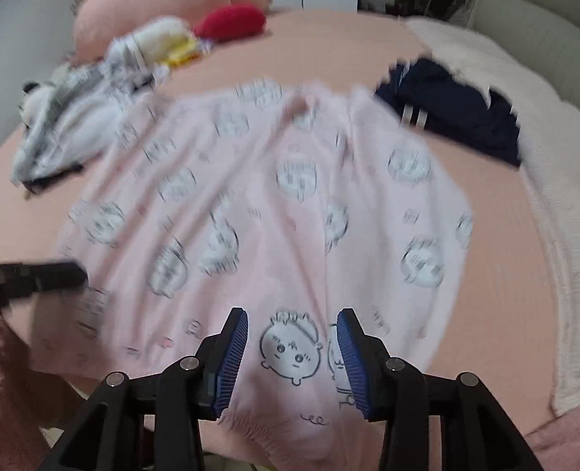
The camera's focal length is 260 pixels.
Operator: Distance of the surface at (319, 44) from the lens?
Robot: 47.5 centimetres
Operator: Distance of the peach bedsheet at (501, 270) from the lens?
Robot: 18.0 centimetres
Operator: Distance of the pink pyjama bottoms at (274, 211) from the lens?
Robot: 22.0 centimetres
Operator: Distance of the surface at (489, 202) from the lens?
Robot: 22.1 centimetres
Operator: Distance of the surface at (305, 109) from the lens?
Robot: 30.9 centimetres
